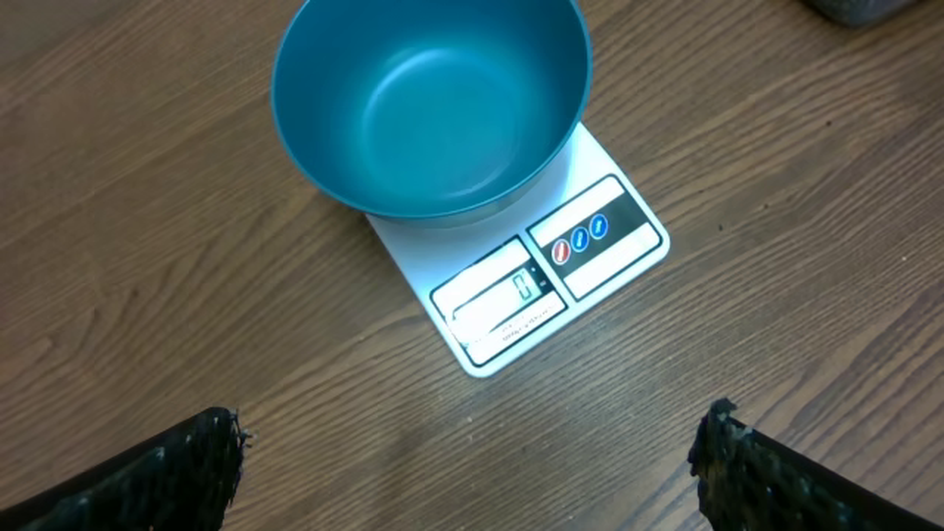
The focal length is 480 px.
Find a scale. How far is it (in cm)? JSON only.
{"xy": [509, 273], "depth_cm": 29.8}
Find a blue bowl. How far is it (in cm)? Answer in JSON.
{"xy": [431, 89], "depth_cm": 31.2}
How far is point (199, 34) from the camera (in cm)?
40.2
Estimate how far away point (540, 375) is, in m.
0.30
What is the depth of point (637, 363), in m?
0.29
